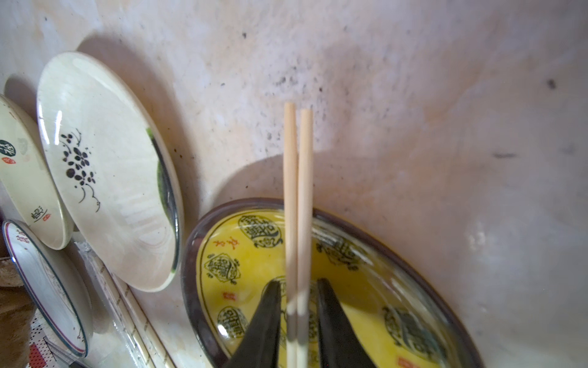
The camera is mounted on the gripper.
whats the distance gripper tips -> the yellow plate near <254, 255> 3.3 cm
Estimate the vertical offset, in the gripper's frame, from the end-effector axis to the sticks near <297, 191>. up: 4.6 cm
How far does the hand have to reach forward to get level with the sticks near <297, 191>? 1.3 cm
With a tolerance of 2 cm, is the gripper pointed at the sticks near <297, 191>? no
